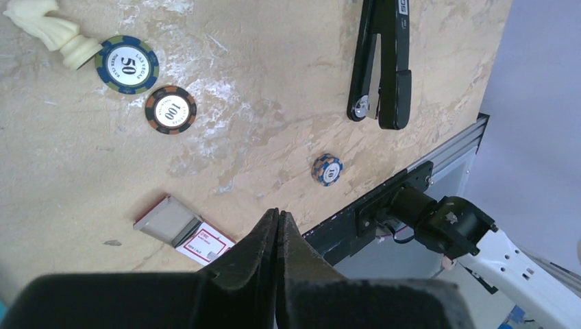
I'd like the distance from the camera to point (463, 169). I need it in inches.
approximately 27.1 inches
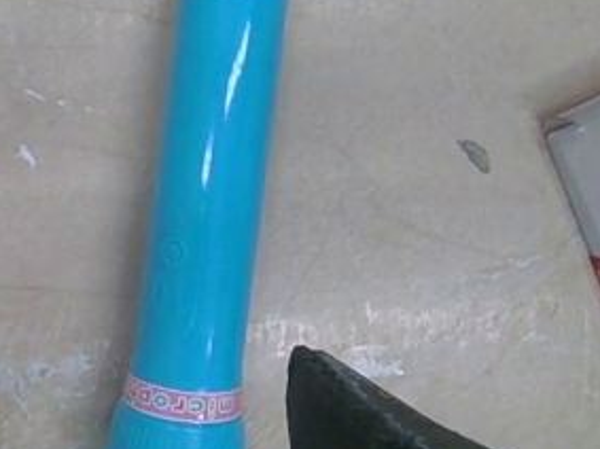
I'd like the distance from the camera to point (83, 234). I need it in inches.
approximately 11.4 inches
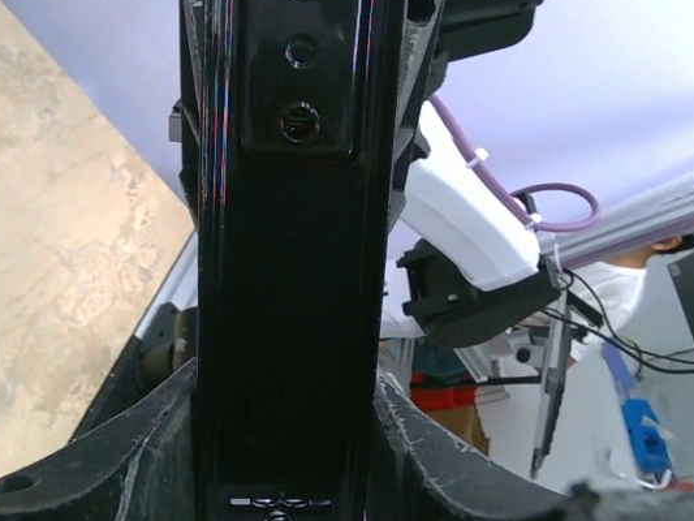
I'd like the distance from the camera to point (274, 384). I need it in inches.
approximately 4.6 inches
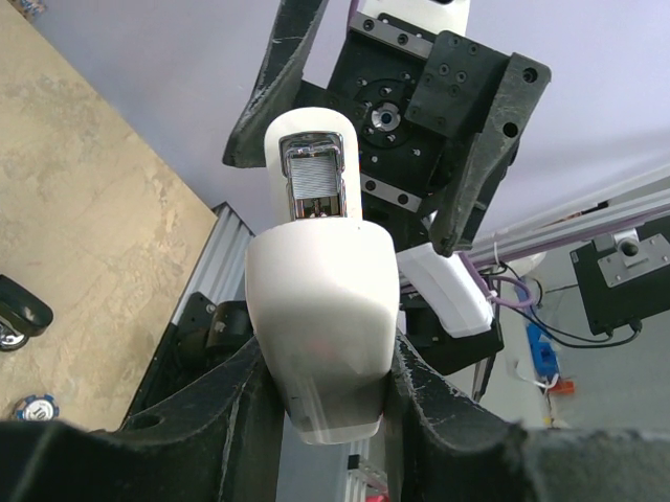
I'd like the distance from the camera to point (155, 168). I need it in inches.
approximately 29.2 inches
